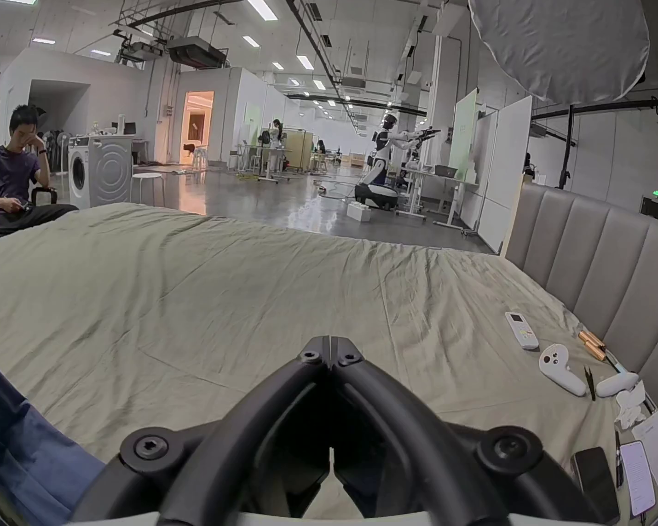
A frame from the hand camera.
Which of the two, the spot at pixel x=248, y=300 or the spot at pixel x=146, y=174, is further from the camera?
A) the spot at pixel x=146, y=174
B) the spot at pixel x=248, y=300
A) the spot at pixel x=146, y=174
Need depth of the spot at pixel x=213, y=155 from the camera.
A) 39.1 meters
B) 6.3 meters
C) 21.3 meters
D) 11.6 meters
B) 6.3 meters
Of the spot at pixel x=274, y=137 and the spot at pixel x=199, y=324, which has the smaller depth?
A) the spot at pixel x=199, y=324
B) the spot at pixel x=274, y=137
A) the spot at pixel x=199, y=324
